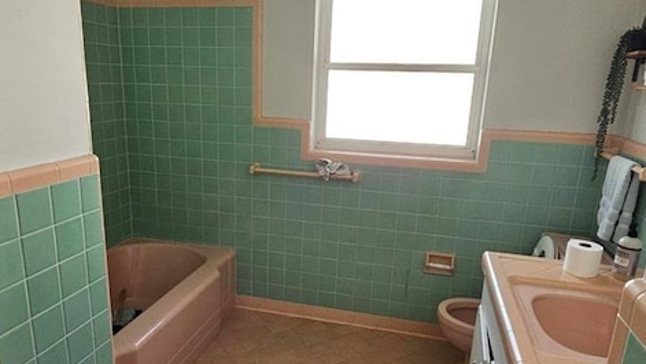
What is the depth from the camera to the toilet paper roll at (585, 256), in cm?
158.6
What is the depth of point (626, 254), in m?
1.568
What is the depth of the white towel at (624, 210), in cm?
173.9
